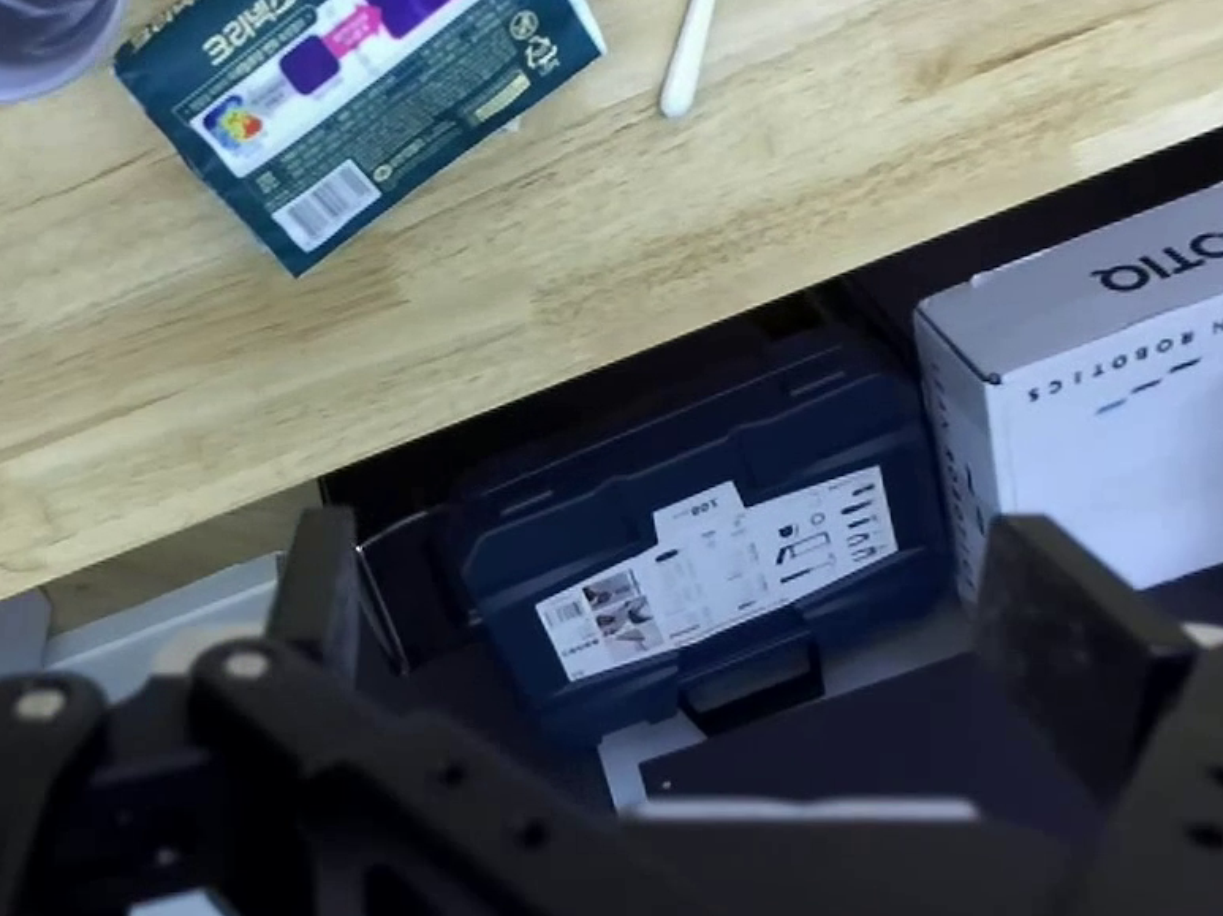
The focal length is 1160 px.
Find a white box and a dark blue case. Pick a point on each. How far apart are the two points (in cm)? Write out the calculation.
White box: at (1092, 350), depth: about 77.2 cm
Dark blue case: at (810, 416), depth: about 87.2 cm
Difference in the image plane: about 16.3 cm
Depth difference = 87.2 - 77.2 = 10.0 cm
Total distance = sqrt(difference in the image plane^2 + depth difference^2) = sqrt(16.3^2 + 10.0^2) = 19.1 cm
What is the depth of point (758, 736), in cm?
94.2
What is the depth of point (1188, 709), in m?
0.103
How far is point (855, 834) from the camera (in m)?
0.094
